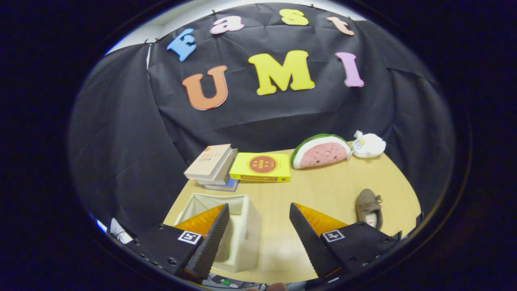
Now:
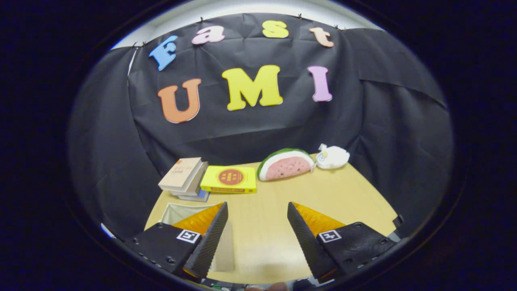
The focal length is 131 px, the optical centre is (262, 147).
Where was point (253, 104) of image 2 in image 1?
[283, 88]
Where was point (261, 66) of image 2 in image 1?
[288, 51]
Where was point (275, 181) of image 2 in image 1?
[309, 169]
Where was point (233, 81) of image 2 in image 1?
[261, 66]
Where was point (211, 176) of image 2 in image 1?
[241, 163]
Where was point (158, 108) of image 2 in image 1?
[183, 97]
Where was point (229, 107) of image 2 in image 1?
[259, 92]
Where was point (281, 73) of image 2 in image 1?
[309, 58]
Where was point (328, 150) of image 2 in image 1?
[364, 137]
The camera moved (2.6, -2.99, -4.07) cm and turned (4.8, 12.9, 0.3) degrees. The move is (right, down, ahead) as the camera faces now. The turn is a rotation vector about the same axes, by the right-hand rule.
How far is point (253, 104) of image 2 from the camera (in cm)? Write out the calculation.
Same point in image 1: (283, 88)
Lens distortion: too large to triangulate
Estimated depth ~ 76.7 cm
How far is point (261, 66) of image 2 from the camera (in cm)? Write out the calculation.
Same point in image 1: (288, 51)
Lens distortion: too large to triangulate
Estimated depth ~ 65.9 cm
